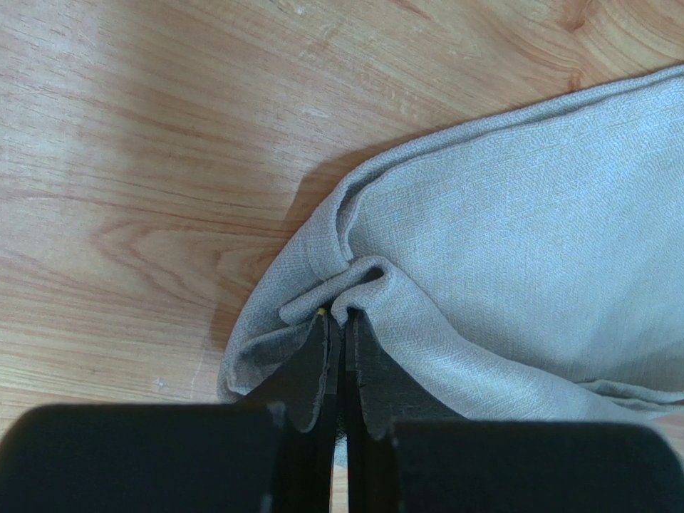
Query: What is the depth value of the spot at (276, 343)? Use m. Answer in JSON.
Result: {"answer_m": 0.144}
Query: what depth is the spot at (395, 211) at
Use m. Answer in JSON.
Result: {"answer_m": 0.144}
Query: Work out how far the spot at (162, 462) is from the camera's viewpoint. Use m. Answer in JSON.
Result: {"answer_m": 0.031}
